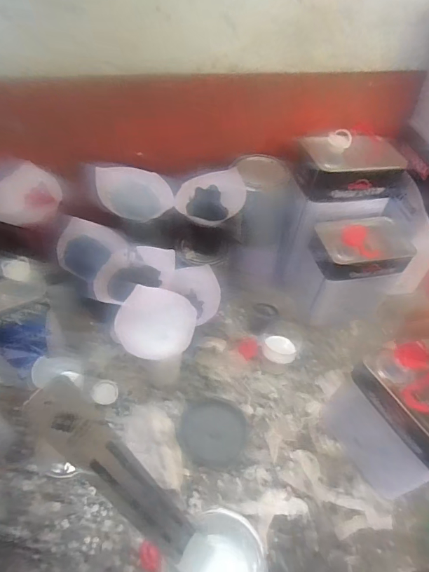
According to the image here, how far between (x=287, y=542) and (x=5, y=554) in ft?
1.234

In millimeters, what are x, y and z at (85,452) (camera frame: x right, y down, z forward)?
(-82, 106, 251)

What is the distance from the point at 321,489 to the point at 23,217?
0.621m

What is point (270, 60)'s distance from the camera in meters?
0.608

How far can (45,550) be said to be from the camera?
522mm

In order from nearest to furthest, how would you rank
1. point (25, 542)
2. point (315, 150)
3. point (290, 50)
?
1. point (25, 542)
2. point (290, 50)
3. point (315, 150)

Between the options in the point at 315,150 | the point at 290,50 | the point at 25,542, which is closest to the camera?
the point at 25,542

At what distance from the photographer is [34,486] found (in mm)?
566

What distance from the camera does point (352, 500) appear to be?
1.952 feet

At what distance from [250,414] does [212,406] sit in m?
0.079

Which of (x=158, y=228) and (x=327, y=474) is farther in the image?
(x=158, y=228)

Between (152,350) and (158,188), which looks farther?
(158,188)

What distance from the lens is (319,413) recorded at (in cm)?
68.1

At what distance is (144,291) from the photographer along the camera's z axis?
57.9 centimetres

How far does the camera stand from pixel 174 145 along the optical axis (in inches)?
26.78

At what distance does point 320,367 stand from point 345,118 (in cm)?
46.1

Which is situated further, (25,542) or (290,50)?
(290,50)

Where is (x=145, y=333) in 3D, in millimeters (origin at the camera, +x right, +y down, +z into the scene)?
(-101, 69, 574)

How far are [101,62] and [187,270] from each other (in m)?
0.344

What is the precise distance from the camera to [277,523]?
0.563 meters

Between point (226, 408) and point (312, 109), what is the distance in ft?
1.749

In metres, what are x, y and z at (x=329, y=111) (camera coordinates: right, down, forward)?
(0.205, -0.312, 0.705)

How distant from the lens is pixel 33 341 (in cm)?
61.6
